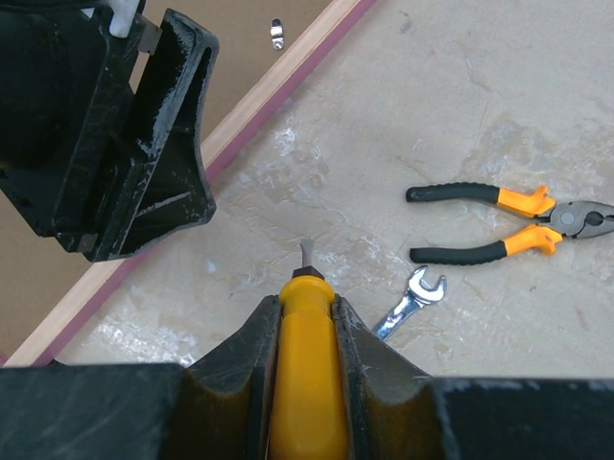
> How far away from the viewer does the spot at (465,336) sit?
26.9 cm
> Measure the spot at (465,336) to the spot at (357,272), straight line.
8.2 cm
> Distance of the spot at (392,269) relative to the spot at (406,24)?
18.3 cm
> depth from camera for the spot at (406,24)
30.9 cm
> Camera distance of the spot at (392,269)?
28.1 cm
